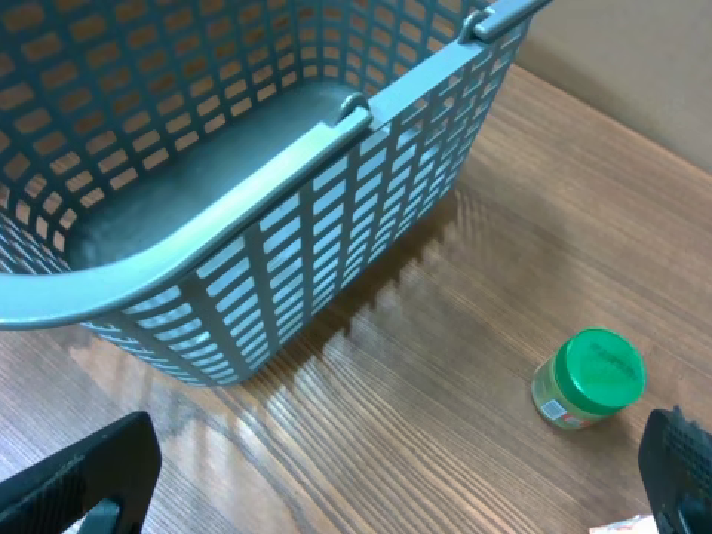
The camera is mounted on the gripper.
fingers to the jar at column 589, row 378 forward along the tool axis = 227mm
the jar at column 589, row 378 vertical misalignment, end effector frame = 170mm down
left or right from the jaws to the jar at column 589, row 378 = Right
